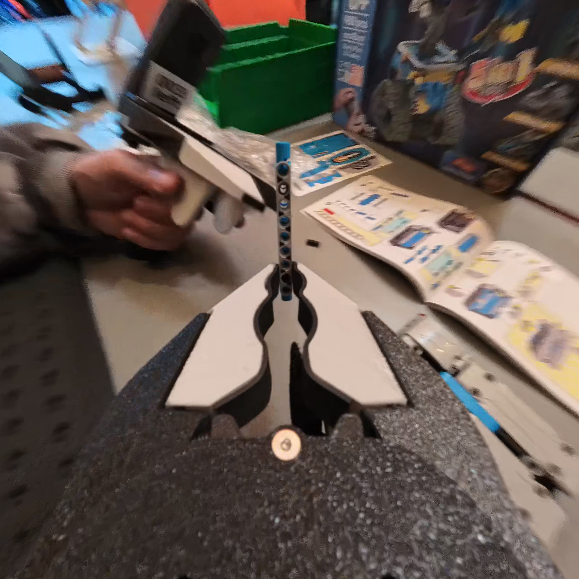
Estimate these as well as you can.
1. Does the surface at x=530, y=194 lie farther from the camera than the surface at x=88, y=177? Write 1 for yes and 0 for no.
1
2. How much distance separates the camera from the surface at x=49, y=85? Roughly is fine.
25 in
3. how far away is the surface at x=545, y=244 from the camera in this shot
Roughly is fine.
11 in
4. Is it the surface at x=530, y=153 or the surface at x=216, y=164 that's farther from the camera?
The surface at x=530, y=153
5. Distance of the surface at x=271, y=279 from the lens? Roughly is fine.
5 in
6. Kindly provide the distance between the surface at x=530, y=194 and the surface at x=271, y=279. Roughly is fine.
16 in
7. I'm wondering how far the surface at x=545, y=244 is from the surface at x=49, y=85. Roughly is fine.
44 in
